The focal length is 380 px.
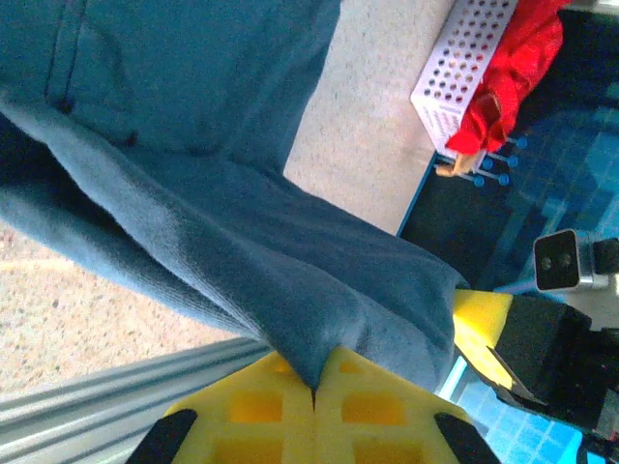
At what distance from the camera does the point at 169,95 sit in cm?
23.0

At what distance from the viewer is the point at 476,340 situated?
22.5cm

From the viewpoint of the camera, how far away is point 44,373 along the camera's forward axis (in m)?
0.26

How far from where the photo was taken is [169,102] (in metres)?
0.23

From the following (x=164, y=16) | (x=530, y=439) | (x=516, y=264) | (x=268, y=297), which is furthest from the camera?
(x=516, y=264)

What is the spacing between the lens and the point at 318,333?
0.289 ft

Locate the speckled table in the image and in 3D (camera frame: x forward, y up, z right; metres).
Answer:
[372,135], at (0.491, 0.125, 0.083)

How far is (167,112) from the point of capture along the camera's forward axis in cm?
23.3

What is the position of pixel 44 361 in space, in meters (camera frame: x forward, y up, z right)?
(0.251, -0.087, -0.179)

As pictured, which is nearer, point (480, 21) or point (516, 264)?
point (480, 21)

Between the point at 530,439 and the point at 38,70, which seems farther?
the point at 530,439

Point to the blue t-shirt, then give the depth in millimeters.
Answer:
(242, 262), 100 millimeters

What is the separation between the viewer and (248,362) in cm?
44.0

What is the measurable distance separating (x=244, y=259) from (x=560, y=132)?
2.469 feet

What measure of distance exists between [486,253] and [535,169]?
0.17m

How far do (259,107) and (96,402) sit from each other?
0.887 ft

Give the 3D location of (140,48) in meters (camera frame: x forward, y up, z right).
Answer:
(0.206, 0.101, -0.093)

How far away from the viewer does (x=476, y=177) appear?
0.73 m

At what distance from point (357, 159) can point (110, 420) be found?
0.38 metres
